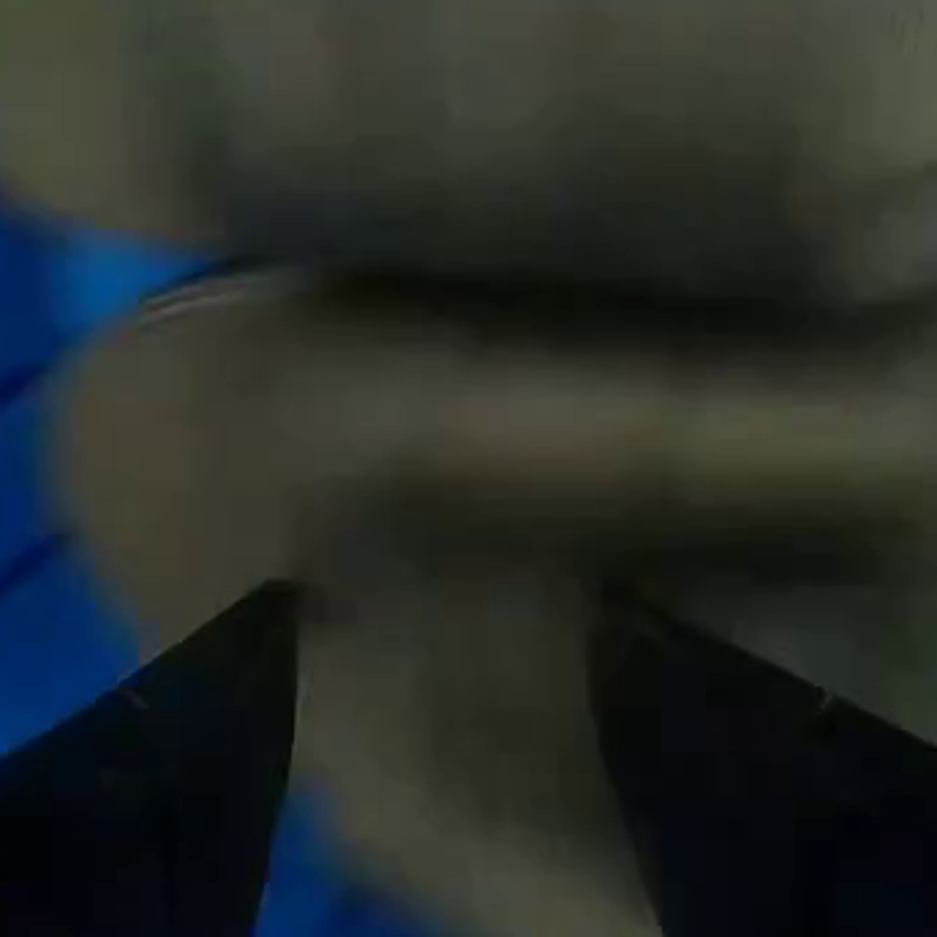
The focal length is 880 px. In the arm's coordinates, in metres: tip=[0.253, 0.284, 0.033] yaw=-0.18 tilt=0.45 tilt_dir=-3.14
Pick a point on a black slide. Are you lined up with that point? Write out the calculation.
Black slide: pixel (445, 758)
Where the gripper would land: (461, 598)
Gap right in the image ≈ 0.000 m
Gap up in the image ≈ -0.026 m
Image right, in the arm's axes = (cos(yaw), sin(yaw)) = (cos(-0.18), sin(-0.18)) = (0.984, -0.179)
Image up, in the arm's axes = (-sin(yaw), cos(yaw)) = (0.179, 0.984)
Move = gap right * image right + gap up * image up = 0.000 * (0.984, -0.179) + (-0.026) * (0.179, 0.984) = (-0.005, -0.026) m
New position = tip + move = (0.253, 0.284) + (-0.005, -0.026) = (0.248, 0.258) m
Distance to move = sqrt((-0.005)^2 + (-0.026)^2) = 0.026 m
Lined up (within 0.02 m)? 0.026 >= 0.02, so no
